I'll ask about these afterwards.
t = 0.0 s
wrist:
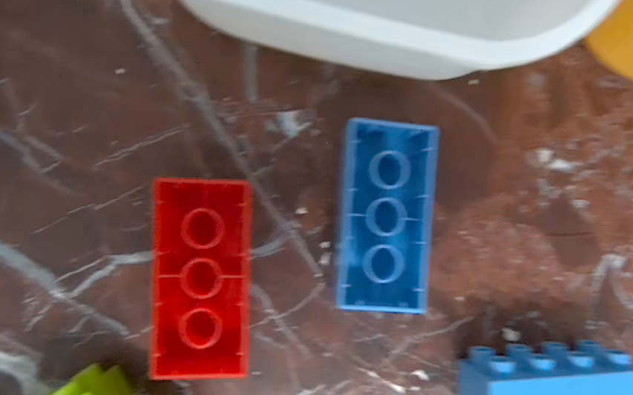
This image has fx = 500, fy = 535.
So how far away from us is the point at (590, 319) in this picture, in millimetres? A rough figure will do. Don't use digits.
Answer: two hundred eleven millimetres
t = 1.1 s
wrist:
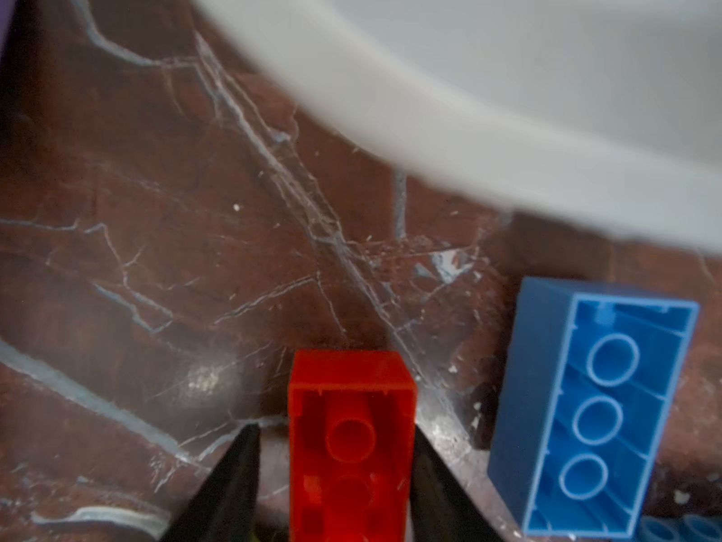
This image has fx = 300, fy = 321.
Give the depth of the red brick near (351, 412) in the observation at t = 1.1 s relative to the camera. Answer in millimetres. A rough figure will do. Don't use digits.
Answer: seventy-seven millimetres
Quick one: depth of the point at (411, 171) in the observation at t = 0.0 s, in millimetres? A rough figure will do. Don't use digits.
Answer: one hundred eighty-six millimetres
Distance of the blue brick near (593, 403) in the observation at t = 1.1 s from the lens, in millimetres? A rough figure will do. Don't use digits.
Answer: ninety-one millimetres
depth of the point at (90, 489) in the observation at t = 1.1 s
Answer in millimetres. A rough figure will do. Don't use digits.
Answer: ninety-five millimetres
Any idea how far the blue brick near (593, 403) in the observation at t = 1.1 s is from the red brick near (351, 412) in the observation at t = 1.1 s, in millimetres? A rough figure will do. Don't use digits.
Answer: sixty-eight millimetres
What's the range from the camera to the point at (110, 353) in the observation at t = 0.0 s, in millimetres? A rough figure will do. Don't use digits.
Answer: one hundred ninety millimetres
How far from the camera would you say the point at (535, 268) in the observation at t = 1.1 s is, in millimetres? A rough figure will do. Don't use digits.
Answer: one hundred one millimetres
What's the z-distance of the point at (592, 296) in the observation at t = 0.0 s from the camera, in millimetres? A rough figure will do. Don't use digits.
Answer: two hundred eleven millimetres
